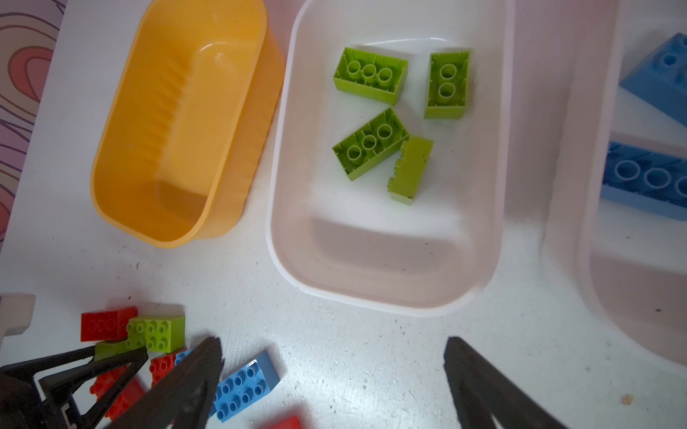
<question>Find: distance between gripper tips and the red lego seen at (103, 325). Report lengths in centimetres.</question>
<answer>34.4 cm.</answer>
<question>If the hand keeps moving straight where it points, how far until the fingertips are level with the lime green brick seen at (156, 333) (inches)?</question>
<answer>Looks like 5.0 in.</answer>
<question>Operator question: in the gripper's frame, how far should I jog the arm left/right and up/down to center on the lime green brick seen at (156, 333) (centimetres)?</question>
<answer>Shift 19.5 cm left and 14.8 cm down.</answer>
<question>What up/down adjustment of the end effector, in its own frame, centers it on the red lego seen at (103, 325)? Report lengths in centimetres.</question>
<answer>Move the gripper 15.7 cm down.</answer>
